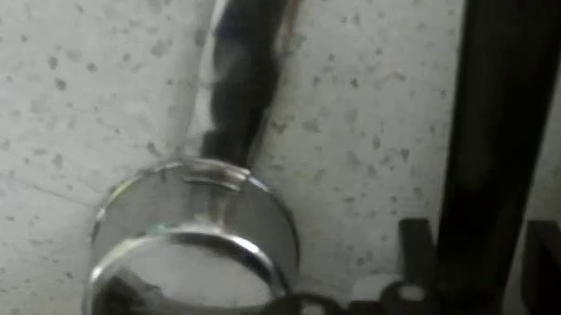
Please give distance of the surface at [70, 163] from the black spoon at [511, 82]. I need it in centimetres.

Approx. 11.0 centimetres

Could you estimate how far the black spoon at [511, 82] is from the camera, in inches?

Approx. 6.2 inches

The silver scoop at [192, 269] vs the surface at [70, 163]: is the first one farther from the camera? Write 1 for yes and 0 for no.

0

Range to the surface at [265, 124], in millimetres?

Approx. 172 millimetres

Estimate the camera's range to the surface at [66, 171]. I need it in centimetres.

Approx. 17.4 centimetres

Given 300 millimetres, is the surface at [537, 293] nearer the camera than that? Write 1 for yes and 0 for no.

1

